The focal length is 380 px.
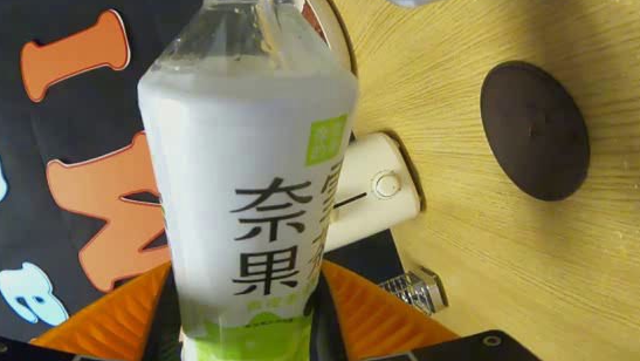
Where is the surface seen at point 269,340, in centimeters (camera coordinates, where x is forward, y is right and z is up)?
(12.4, -1.4, -6.5)

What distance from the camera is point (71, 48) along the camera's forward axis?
26.19 inches

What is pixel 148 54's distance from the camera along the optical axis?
2.244 feet

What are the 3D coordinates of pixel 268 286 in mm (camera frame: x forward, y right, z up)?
(111, -14, -37)

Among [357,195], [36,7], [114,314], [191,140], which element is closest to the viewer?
[191,140]

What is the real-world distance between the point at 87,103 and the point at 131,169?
194mm

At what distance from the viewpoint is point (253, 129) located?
0.081m

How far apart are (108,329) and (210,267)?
1.59 inches

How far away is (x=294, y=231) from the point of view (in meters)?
0.103

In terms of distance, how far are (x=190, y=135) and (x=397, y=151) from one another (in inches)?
16.45

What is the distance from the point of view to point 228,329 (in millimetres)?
118

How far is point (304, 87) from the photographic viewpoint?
82 millimetres

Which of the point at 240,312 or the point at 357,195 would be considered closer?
the point at 240,312

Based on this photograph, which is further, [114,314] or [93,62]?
[93,62]

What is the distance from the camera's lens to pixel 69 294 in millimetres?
746

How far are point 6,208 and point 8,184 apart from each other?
0.236 feet

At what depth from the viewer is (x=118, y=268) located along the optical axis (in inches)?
28.76
